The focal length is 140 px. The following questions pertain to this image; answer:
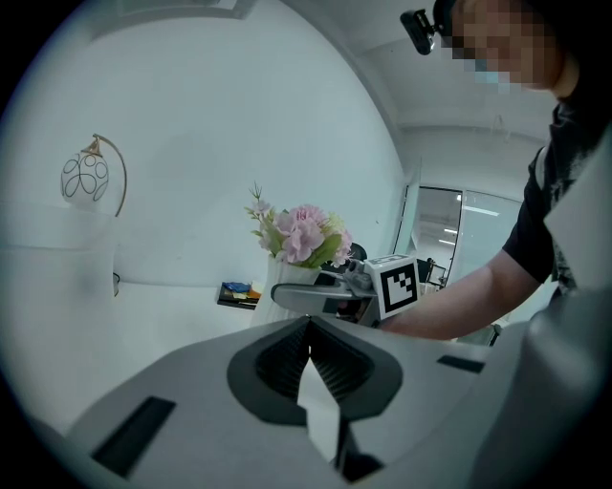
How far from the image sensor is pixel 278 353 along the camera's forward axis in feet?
0.21

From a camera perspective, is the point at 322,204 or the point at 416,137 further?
the point at 416,137

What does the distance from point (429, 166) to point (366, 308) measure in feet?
9.03

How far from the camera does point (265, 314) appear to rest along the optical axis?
0.580 ft

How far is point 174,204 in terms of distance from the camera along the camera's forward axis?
36.1 cm

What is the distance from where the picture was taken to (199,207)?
0.42 m

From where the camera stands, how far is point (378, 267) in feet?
0.53

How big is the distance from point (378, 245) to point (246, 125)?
1.70 metres

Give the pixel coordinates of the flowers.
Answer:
[304, 232]

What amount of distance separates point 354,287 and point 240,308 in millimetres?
416

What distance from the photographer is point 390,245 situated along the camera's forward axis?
2057 mm

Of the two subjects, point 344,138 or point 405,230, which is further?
point 405,230

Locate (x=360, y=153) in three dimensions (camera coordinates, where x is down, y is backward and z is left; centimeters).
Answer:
(-73.0, -99.2, -42.6)

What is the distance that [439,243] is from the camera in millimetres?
2879

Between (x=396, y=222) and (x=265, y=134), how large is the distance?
219.3cm

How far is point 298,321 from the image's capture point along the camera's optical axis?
3.77 inches

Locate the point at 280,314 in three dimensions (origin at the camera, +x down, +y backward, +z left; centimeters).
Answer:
(8.9, -17.1, 3.4)

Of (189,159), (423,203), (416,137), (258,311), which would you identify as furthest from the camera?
(423,203)
